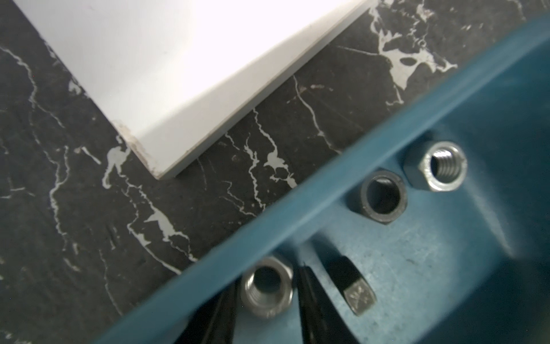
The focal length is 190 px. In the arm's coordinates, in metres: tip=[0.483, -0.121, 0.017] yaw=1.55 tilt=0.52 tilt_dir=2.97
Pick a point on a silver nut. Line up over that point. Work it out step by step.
Silver nut: pixel (267, 287)
Where the gripper would land: (269, 272)
Offset right in the image ≈ -0.001 m
Offset up in the image ≈ -0.007 m
Image right, in the arm's axes = (cos(yaw), sin(yaw)) = (cos(1.55), sin(1.55)) = (0.021, 1.000)
Image up, in the arm's axes = (-sin(yaw), cos(yaw)) = (-1.000, 0.021)
Move = offset right * image right + offset up * image up = -0.001 * (0.021, 1.000) + (-0.007) * (-1.000, 0.021) = (0.007, -0.001) m
Goal = tip + move = (0.483, -0.121) + (0.007, -0.001) = (0.490, -0.122) m
Distance to move = sqrt(0.007^2 + (-0.001)^2) = 0.007 m
Already lined up (within 0.02 m)? 0.007 < 0.02, so yes
